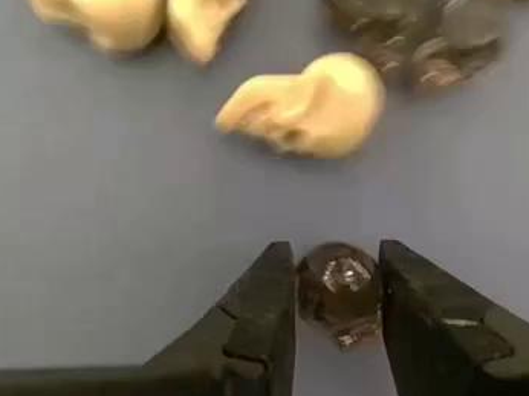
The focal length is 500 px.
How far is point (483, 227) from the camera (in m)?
0.12
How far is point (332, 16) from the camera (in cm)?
11.1
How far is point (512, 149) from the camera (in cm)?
11.9
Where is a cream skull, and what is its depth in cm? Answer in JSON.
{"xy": [311, 110], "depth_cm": 10.1}
